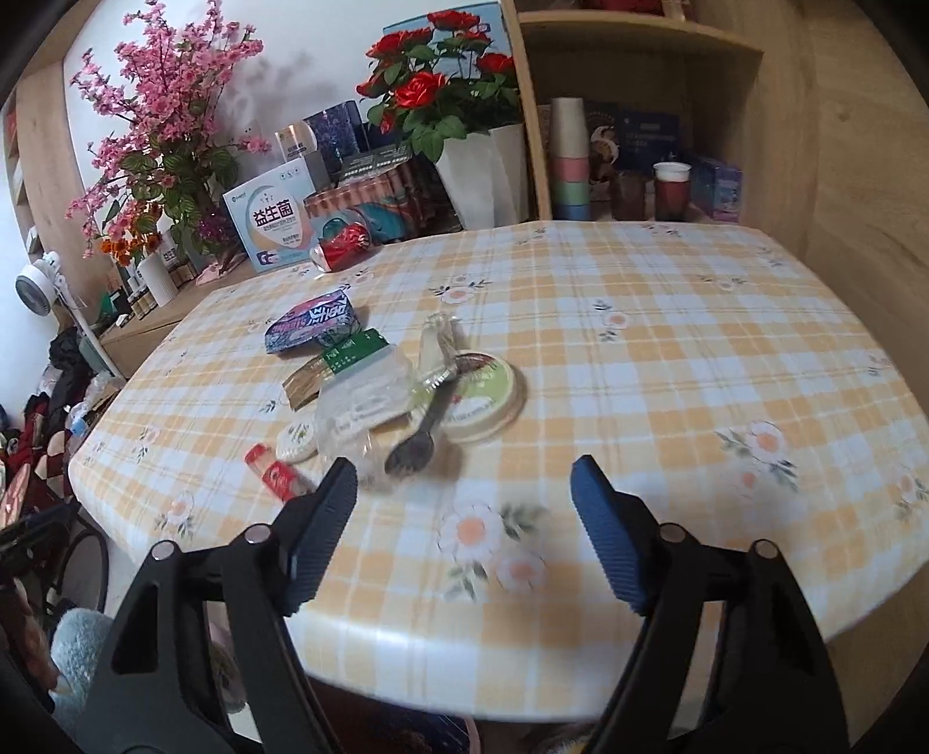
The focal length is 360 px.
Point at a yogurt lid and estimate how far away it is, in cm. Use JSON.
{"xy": [488, 399], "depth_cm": 24.3}
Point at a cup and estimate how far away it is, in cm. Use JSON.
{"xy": [672, 176], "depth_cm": 45.9}
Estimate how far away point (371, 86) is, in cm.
42.0
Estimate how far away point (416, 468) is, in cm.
20.1
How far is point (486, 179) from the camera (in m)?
0.518
